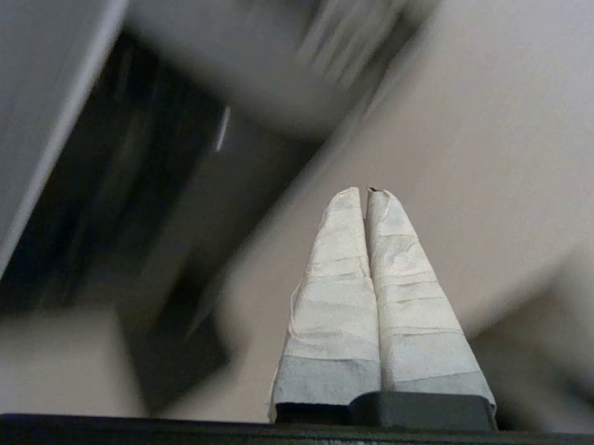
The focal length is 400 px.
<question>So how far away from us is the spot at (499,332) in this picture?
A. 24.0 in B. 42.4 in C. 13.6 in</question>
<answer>C</answer>
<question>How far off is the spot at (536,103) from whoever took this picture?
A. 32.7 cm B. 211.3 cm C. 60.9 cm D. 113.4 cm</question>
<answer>A</answer>
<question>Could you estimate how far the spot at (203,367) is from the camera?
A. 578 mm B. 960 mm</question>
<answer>A</answer>
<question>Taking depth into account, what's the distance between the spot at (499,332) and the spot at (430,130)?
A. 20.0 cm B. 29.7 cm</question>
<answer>A</answer>
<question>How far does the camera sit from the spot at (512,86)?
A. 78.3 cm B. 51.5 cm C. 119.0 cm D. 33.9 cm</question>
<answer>D</answer>
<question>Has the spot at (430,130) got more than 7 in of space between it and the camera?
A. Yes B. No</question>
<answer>A</answer>
